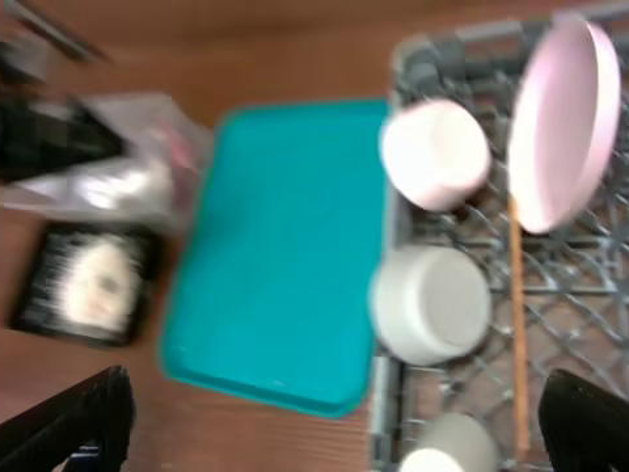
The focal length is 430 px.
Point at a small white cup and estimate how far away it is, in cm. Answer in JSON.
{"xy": [431, 295], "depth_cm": 37.6}
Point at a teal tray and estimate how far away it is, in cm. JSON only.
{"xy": [267, 341], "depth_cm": 55.8}
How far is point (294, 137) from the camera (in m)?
0.66
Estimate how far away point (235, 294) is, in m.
0.60
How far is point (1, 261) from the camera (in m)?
0.84
